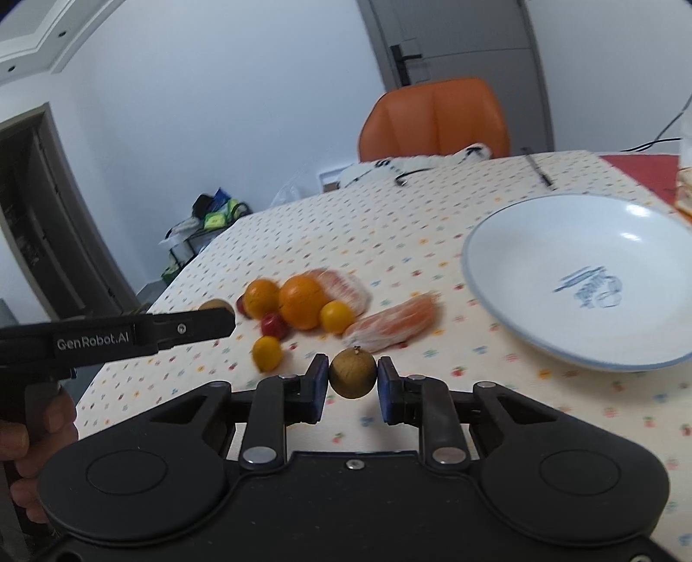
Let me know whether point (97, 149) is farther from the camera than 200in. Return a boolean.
false
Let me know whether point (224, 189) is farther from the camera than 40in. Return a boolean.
true
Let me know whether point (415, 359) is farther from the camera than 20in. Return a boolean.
false
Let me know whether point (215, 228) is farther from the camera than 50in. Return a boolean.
true
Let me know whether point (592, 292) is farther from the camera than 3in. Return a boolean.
true
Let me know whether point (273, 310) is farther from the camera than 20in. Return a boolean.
false
